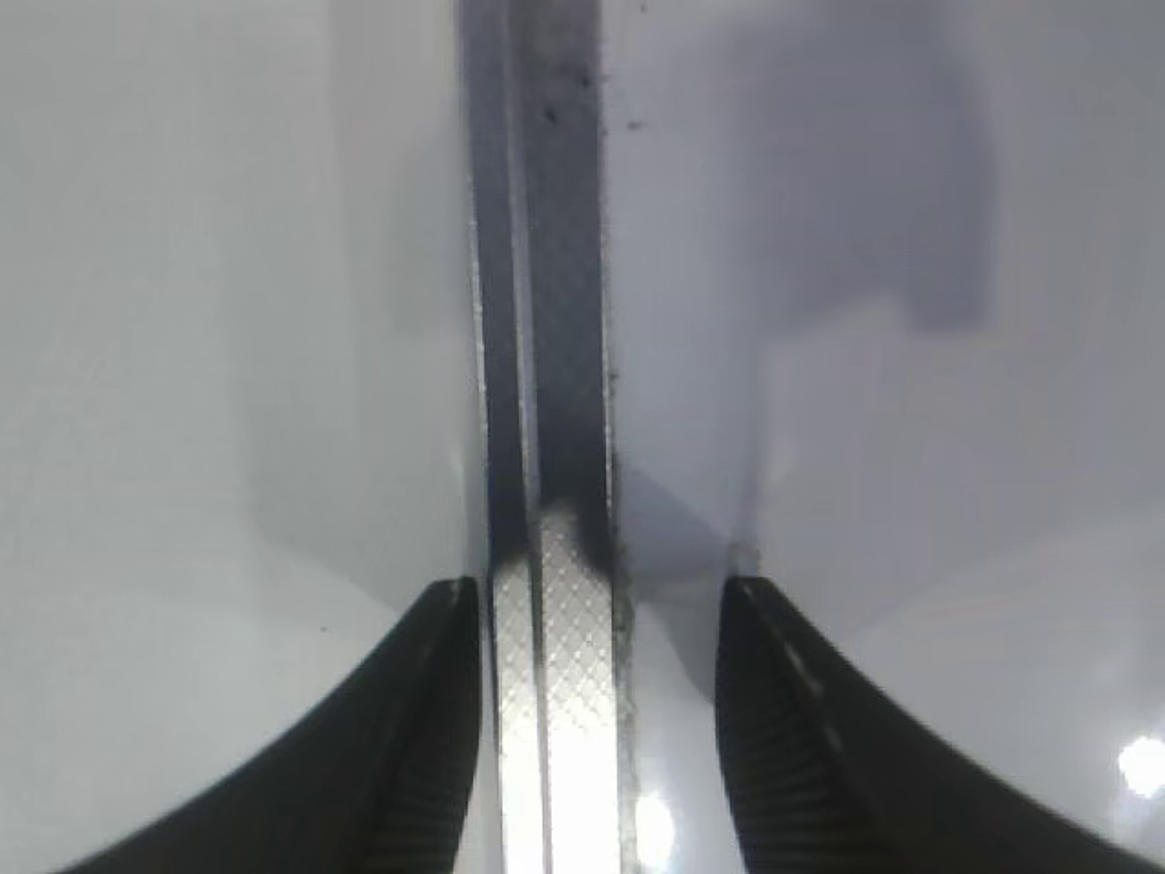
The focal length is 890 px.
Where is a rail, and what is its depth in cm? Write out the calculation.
Position in the image: (554, 729)
Endpoints: (486, 440), (608, 434)
Size in the image = √((608 - 486)² + (440 - 434)²) = 122 px
True size ≈ 1.5 cm
Distance from the camera = focal length · true size / size in the image = 890 · 1.5 / 122 = 10.9 cm
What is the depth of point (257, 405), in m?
0.104
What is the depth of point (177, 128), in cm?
9.7
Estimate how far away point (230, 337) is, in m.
0.101
